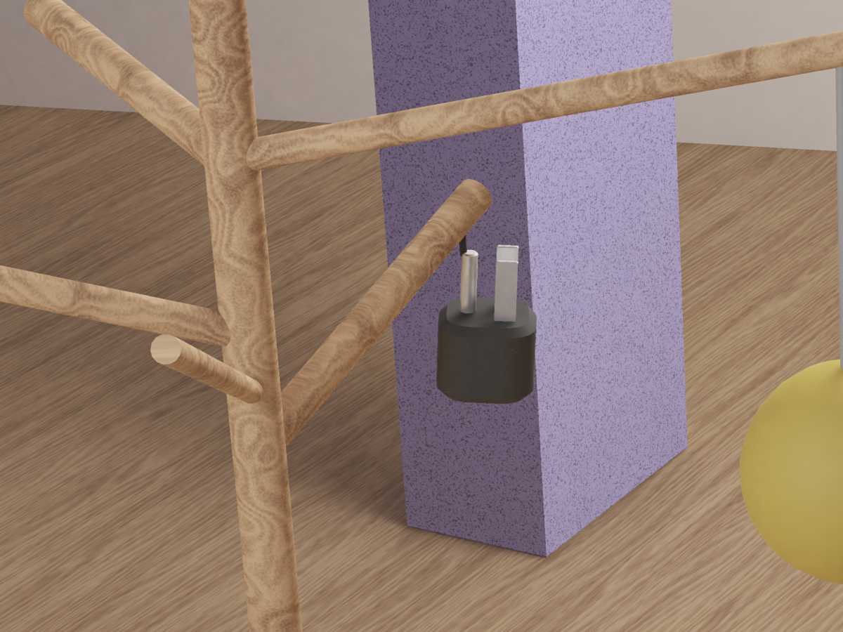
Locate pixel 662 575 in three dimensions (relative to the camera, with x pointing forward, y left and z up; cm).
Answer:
(304.3, -24.1, -25.9)

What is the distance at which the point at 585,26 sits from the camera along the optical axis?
117.85 inches

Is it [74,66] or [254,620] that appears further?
[74,66]

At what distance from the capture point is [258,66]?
4.480 meters

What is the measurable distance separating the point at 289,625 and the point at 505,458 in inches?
87.95

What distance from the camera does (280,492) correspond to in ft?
2.729

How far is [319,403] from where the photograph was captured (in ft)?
2.764

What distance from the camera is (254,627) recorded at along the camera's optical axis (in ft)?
2.780

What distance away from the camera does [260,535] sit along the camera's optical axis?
83.4 cm

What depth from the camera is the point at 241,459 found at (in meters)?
0.828

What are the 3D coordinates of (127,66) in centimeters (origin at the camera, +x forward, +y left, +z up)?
(83.4, 8.0, 6.8)

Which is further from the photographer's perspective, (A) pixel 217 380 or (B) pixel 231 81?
(B) pixel 231 81

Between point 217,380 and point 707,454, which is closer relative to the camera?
point 217,380

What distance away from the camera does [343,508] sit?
323.9 cm

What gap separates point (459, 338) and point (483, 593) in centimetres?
216.1

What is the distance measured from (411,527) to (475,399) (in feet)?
7.526

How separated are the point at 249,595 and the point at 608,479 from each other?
2.347m
